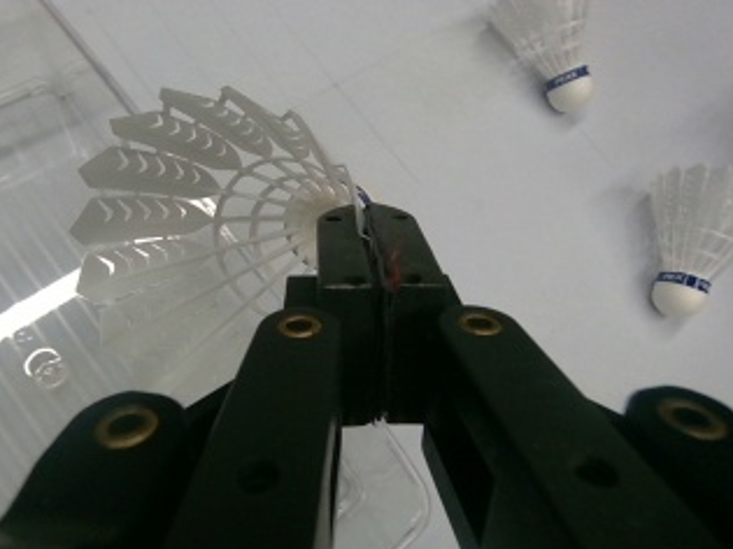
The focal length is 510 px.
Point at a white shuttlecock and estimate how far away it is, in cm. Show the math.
Position in the image: (713, 203)
Edge pixels: (653, 196), (731, 257)
Apparent span = √((731 - 653)² + (257 - 196)²) = 99 px
Physical span ≈ 5.2 cm
Distance = focal length · physical span / apparent span = 510 · 5.2 / 99 = 26.8 cm
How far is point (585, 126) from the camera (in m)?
0.322
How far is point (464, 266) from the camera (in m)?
0.272
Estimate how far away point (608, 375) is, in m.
0.274
